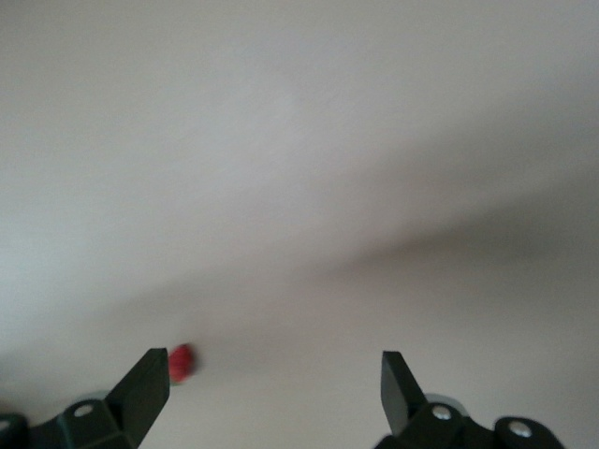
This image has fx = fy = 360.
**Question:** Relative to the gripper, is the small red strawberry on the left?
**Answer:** yes

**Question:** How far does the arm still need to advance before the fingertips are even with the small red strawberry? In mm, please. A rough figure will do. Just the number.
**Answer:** 198

